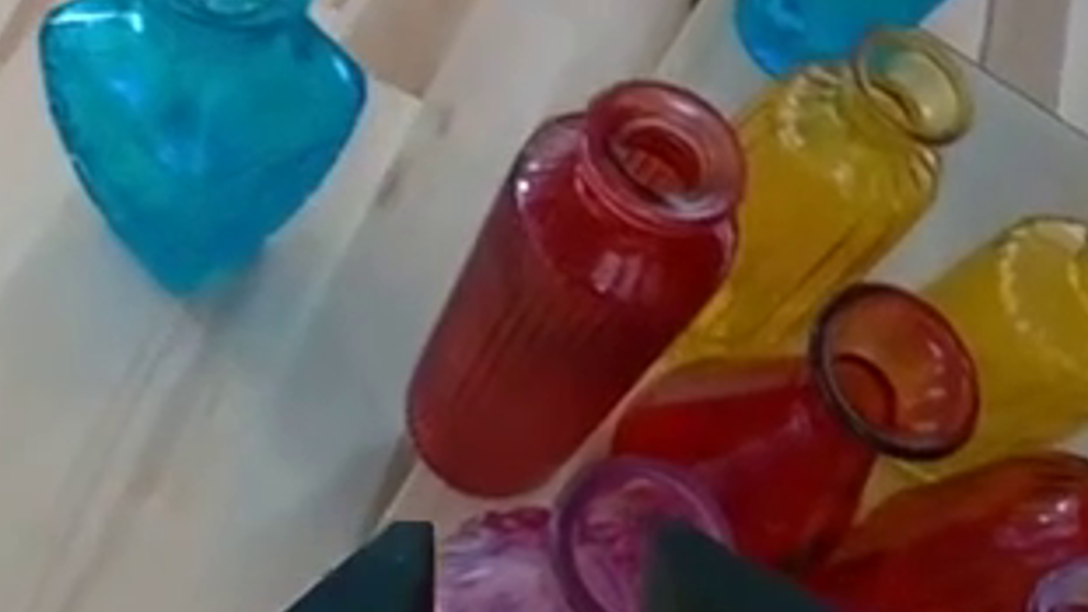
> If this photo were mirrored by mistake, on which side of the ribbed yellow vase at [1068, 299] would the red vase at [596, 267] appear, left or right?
right
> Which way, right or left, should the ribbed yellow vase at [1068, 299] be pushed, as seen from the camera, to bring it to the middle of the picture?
left
